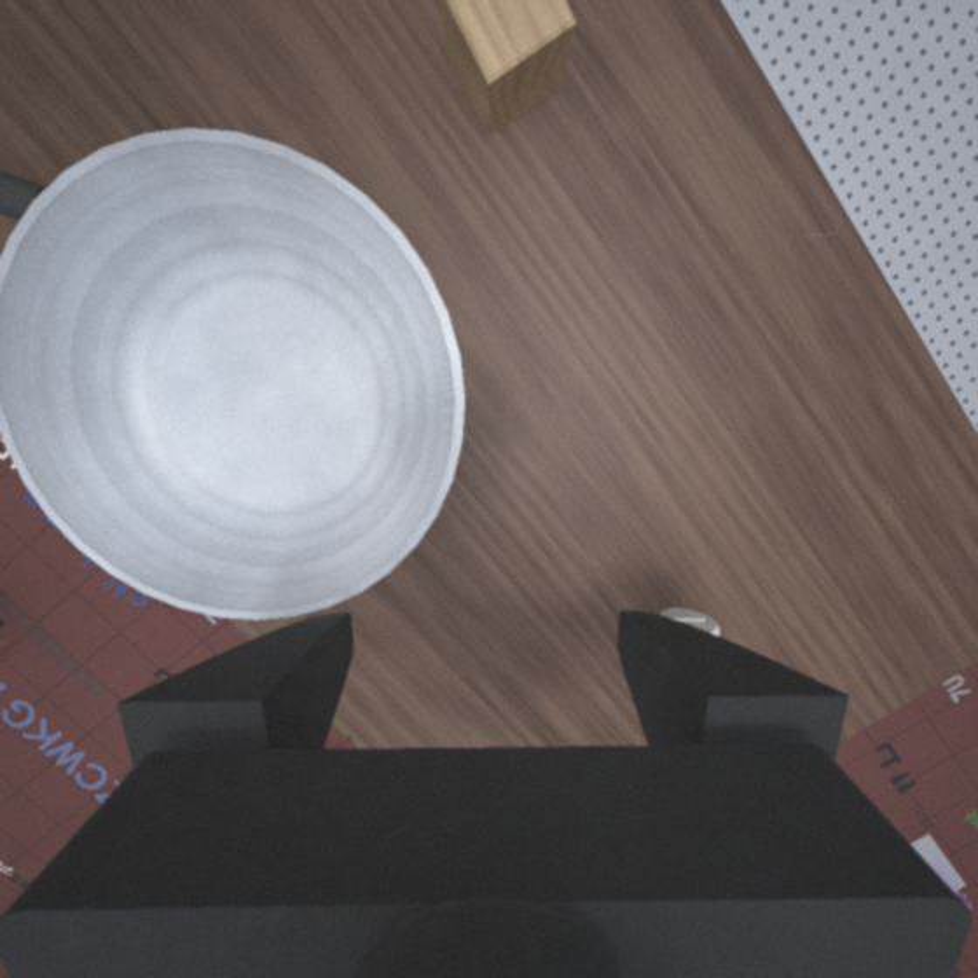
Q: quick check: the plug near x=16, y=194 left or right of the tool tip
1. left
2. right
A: 1.
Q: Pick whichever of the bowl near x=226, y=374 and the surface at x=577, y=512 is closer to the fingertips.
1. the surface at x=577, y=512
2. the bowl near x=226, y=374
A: 1.
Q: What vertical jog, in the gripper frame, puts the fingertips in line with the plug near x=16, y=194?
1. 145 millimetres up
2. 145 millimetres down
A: 1.
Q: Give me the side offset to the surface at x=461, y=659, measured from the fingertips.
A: 10 millimetres left
